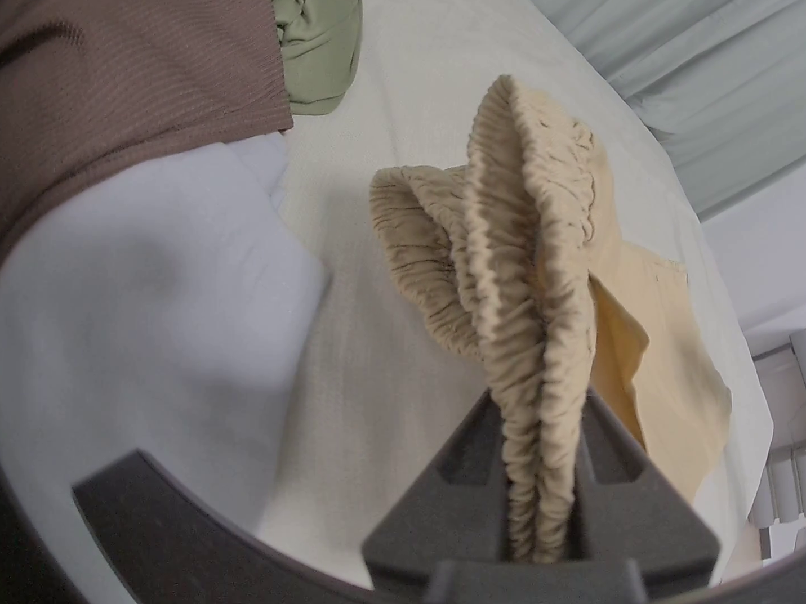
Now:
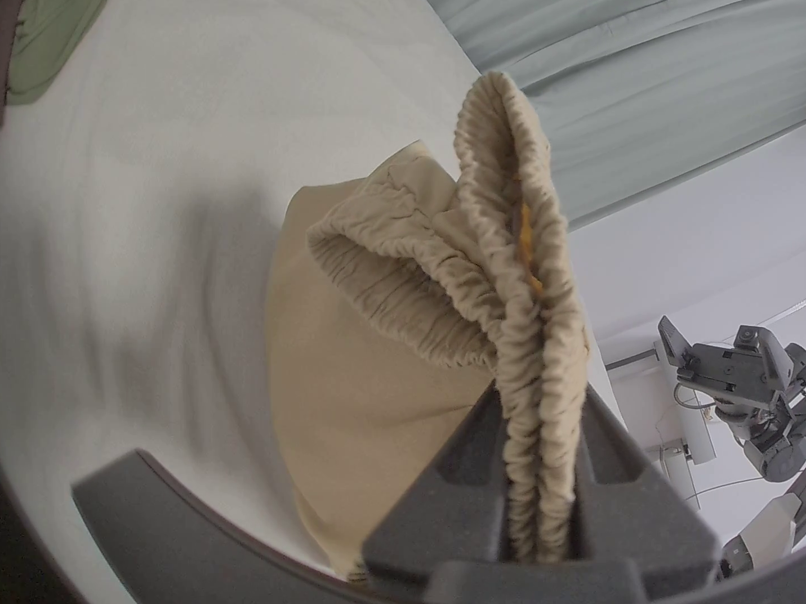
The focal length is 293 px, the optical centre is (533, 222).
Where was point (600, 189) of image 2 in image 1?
[728, 177]
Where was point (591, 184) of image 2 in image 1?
[719, 173]
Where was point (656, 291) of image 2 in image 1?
[799, 278]
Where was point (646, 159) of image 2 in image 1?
[772, 141]
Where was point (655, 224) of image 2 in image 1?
[787, 208]
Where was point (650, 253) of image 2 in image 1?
[785, 240]
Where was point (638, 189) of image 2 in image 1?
[766, 173]
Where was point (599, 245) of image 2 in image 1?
[731, 235]
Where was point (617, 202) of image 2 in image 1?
[746, 189]
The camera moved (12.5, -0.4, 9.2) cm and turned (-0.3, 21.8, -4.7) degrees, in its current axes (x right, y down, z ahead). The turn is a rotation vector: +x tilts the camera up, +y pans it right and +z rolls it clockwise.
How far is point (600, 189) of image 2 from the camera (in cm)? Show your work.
In image 1: (728, 177)
Lens distortion: too large to triangulate
Depth by eye ≈ 194.9 cm
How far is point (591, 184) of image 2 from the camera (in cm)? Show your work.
In image 1: (719, 173)
Lens distortion: too large to triangulate
Depth by eye ≈ 189.8 cm
